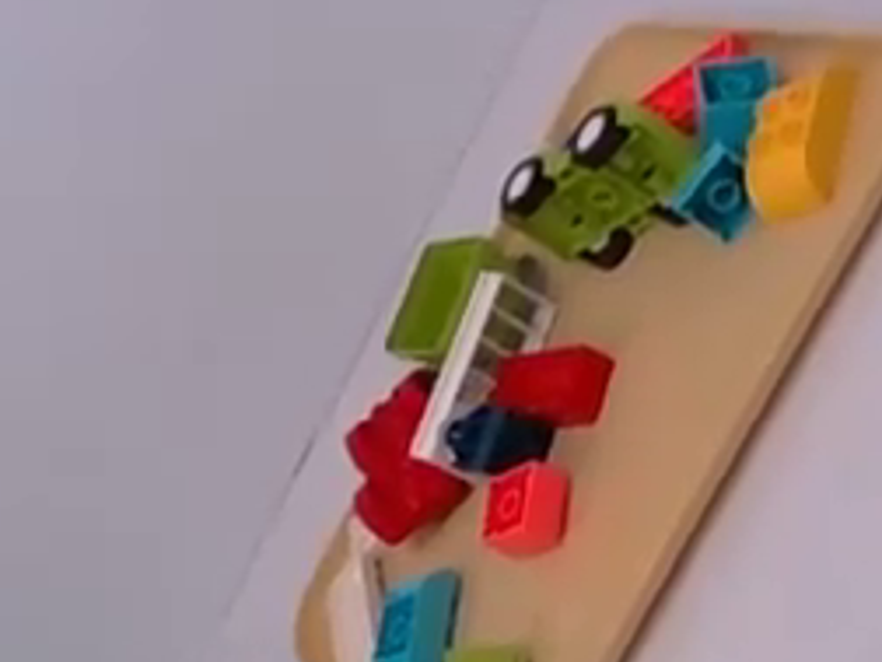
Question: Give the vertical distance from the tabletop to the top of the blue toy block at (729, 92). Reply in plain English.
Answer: The top of the blue toy block at (729, 92) is 2.9cm above the tabletop.

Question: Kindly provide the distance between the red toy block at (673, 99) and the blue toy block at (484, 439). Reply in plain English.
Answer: A string stretched from the red toy block at (673, 99) to the blue toy block at (484, 439) would measure 17.7cm.

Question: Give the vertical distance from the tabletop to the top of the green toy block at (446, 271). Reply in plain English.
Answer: The top of the green toy block at (446, 271) is 4.8cm above the tabletop.

